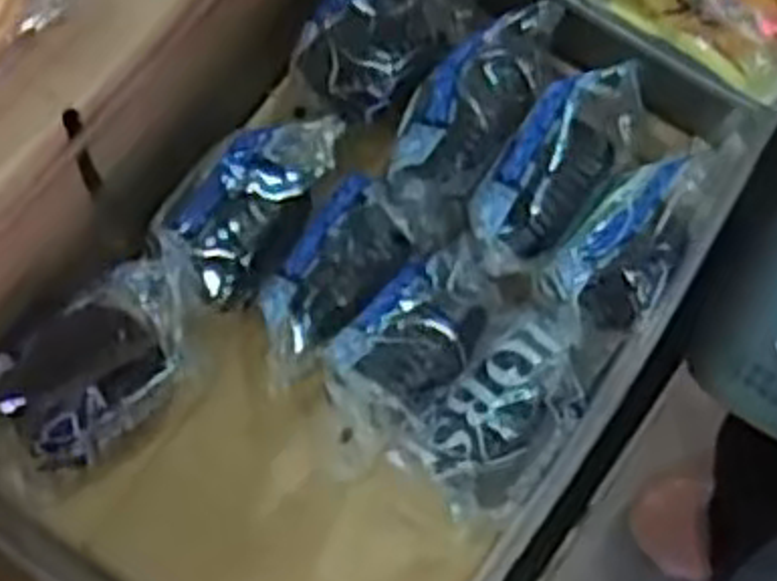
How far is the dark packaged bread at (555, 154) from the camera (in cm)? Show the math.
Endpoints: (636, 69), (481, 252)
Actual size ≈ 9.7 cm
Size in pixels = √((636 - 481)² + (252 - 69)²) = 240 px
Focal length ≈ 1270 px
Depth = focal length · actual size / size in pixels = 1270 · 9.7 / 240 = 51.3 cm
